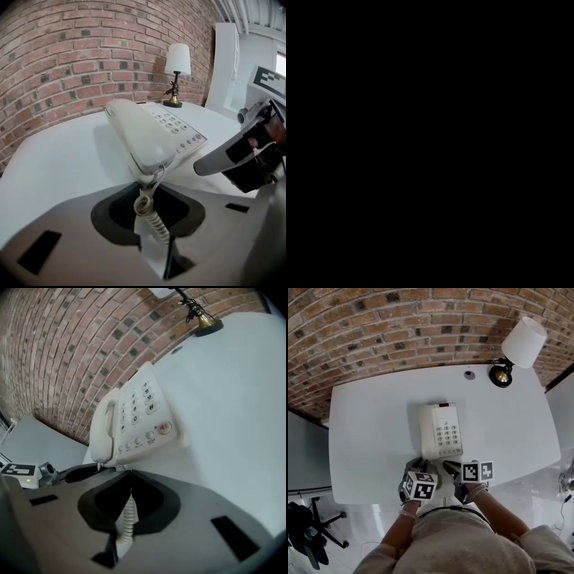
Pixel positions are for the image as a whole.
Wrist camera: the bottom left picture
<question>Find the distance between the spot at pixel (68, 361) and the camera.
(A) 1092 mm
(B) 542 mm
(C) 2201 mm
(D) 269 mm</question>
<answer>(D)</answer>
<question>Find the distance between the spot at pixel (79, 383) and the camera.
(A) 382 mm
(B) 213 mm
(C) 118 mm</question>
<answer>(A)</answer>
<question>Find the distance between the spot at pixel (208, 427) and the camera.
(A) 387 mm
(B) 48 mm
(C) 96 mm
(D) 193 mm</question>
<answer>(C)</answer>
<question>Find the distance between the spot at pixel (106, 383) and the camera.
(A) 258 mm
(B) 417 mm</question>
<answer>(B)</answer>
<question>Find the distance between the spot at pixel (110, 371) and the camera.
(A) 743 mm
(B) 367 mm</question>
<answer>(B)</answer>
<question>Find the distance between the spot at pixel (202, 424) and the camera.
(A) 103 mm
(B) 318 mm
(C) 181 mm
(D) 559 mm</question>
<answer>(A)</answer>
